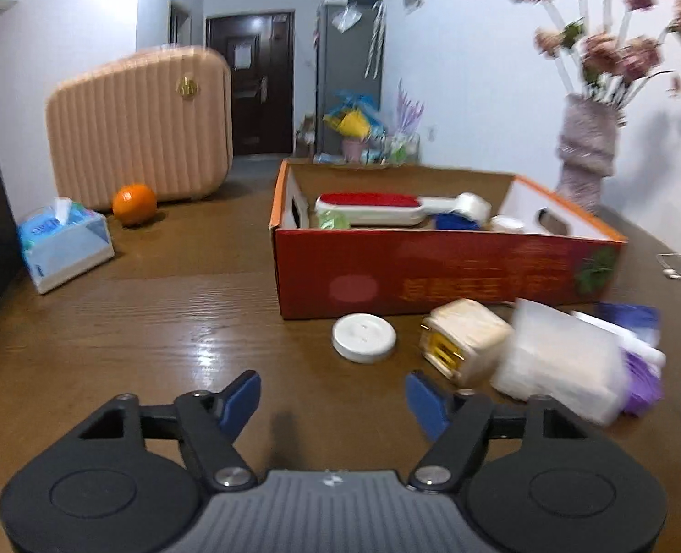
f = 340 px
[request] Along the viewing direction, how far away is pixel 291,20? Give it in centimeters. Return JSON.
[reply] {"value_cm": 357}
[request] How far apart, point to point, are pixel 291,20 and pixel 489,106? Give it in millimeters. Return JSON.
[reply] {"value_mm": 3785}
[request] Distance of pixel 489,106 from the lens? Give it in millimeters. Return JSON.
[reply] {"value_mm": 1209}
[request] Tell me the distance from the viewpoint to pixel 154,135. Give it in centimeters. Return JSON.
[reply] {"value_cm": 41}
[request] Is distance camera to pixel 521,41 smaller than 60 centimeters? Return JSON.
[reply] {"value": false}
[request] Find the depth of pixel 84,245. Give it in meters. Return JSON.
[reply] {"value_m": 0.29}
